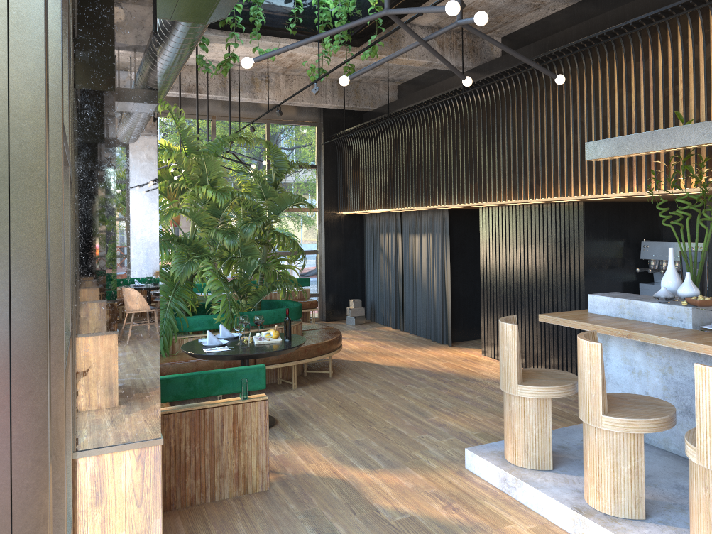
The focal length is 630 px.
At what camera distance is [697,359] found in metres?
4.16

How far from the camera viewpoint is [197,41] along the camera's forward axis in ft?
19.6

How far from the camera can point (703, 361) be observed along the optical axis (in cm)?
411

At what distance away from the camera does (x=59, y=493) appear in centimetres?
214

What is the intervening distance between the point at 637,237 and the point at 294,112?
7004 millimetres

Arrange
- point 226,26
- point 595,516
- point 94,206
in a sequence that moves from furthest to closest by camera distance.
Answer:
point 226,26 > point 595,516 > point 94,206

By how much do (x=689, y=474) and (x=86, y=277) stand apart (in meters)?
3.07

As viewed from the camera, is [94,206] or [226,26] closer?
[94,206]

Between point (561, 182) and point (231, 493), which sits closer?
point (231, 493)

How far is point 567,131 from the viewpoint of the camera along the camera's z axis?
6.06 meters

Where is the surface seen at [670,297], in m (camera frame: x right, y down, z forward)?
(2.25, 0.23, 4.36)

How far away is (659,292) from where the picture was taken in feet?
14.5

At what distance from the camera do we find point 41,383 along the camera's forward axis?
1215 mm

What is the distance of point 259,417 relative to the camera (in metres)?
4.48

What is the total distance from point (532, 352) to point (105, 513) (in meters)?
5.51

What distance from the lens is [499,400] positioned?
6.41 m

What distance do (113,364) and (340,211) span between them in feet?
29.4

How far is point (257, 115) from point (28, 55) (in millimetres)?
10692

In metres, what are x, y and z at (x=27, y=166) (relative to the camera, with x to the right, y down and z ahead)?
(-0.59, -0.18, 1.18)

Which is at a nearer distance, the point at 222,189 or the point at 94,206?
the point at 94,206

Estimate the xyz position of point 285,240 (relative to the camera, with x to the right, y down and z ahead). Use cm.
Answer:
(-94, -36, 853)

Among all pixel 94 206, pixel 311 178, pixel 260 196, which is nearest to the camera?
pixel 94 206

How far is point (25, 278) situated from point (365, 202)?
9.74 m
